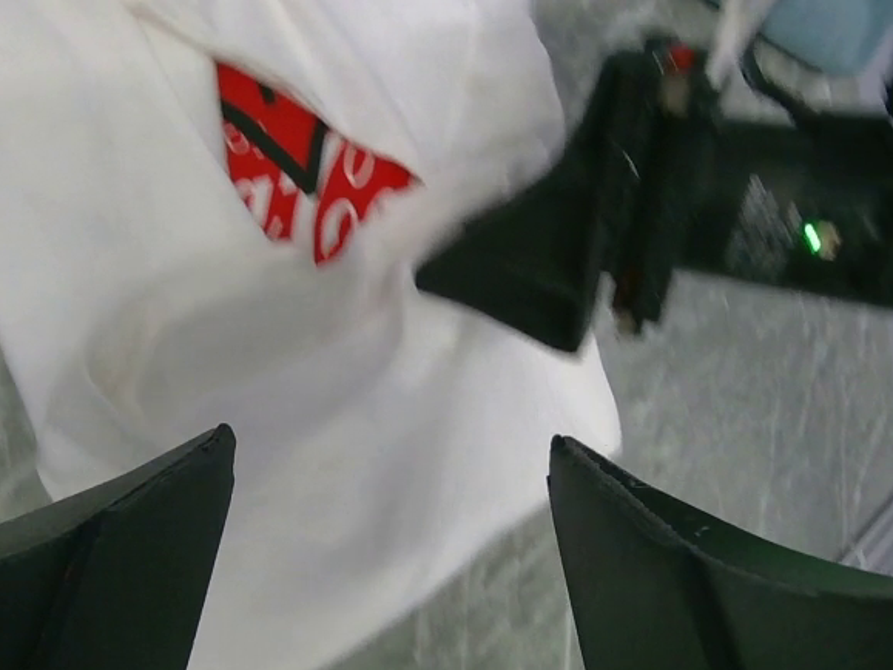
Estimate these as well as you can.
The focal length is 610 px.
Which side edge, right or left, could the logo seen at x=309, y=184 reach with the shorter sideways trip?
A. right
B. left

B.

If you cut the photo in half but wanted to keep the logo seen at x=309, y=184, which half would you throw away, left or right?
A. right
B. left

A.

